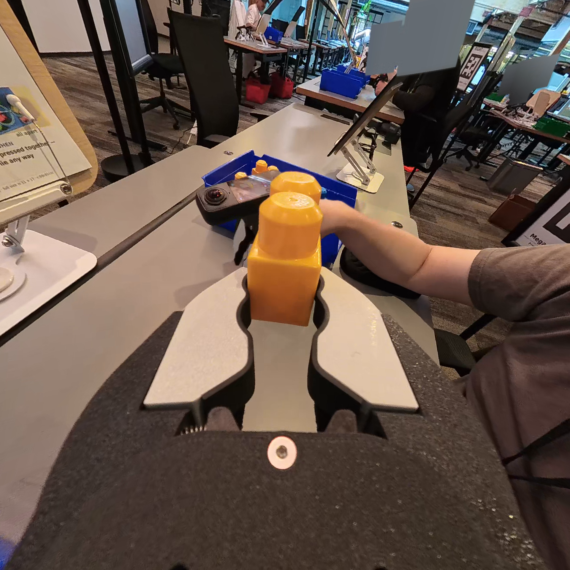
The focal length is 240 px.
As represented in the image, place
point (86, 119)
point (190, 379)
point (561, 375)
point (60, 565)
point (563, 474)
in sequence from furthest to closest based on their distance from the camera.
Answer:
point (86, 119)
point (561, 375)
point (563, 474)
point (190, 379)
point (60, 565)

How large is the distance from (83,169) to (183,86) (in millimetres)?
4694

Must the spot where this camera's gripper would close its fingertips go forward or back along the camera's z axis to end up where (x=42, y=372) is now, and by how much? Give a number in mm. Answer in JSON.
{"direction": "forward", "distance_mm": 134}

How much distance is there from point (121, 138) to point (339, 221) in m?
2.017

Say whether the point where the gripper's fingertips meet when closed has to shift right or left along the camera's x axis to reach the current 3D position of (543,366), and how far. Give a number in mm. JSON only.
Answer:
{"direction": "right", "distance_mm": 338}

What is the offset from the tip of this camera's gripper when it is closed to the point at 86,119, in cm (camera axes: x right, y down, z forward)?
(-198.3, -165.2, 225.0)

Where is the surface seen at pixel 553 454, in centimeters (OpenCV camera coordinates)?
(30.6, 19.3, 27.2)

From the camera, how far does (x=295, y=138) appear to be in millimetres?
1133

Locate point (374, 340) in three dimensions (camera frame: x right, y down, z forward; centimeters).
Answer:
(3.1, 1.9, 8.2)

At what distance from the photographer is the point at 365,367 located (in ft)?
0.239

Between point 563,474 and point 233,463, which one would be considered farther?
point 563,474

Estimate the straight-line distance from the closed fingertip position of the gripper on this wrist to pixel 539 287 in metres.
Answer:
0.394

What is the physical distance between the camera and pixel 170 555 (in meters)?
0.037

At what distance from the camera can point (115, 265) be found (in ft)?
1.315

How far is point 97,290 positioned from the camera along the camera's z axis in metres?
0.363

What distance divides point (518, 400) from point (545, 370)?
0.051 m

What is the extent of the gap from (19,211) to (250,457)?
360 millimetres

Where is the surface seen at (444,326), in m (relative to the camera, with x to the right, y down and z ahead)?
(0.976, 0.255, 1.463)

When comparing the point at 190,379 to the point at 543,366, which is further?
the point at 543,366

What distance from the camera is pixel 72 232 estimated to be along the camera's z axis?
16.94 inches

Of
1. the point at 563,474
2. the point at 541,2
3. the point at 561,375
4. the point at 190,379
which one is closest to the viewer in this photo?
the point at 190,379

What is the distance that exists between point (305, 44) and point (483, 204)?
183.26 inches

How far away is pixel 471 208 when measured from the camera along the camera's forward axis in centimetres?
278.7

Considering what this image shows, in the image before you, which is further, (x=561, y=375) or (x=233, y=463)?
(x=561, y=375)

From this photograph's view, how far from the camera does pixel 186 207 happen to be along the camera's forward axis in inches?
21.59

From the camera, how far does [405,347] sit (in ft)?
0.262

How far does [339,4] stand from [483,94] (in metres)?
5.321
